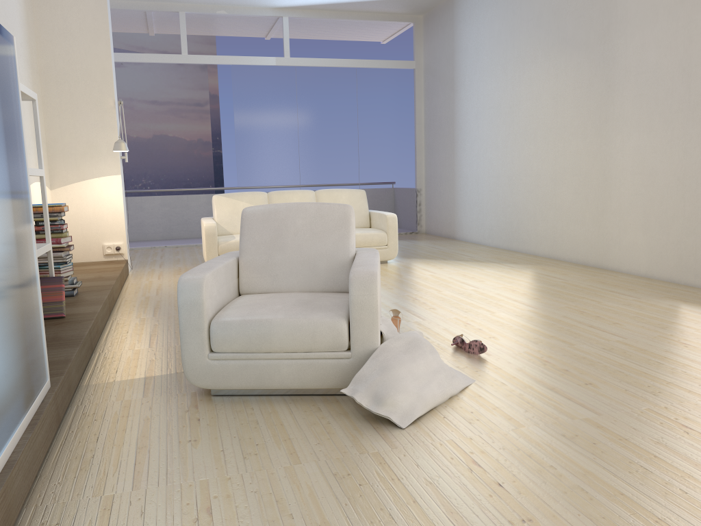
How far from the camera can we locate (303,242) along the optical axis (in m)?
3.27

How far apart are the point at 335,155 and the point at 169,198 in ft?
9.58

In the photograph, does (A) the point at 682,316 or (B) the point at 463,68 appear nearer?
(A) the point at 682,316

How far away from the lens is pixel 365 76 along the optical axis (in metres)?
9.85

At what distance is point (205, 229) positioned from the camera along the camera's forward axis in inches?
250

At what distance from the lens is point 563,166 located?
666 cm

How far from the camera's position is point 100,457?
223cm

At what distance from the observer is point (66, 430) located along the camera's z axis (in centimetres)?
248

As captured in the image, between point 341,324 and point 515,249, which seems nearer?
point 341,324

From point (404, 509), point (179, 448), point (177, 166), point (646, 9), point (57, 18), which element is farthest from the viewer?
point (177, 166)

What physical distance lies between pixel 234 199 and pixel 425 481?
549 centimetres

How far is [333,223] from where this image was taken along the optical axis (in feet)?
10.8

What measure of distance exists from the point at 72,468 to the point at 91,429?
0.35 meters

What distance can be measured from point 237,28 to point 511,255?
239 inches

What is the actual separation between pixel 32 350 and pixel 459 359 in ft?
6.72

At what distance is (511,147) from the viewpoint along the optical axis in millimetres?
7644

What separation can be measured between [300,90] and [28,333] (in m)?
7.95

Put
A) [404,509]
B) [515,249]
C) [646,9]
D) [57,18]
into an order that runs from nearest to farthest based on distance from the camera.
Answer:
[404,509] < [646,9] < [57,18] < [515,249]

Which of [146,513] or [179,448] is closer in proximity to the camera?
[146,513]

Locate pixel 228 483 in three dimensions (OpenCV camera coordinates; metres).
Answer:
(-0.40, 0.73, 2.00)

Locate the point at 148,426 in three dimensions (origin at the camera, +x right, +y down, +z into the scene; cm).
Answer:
(-83, 67, 250)

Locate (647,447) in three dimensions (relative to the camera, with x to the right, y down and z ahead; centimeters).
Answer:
(106, 66, 218)

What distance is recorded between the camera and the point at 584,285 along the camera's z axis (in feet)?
17.3
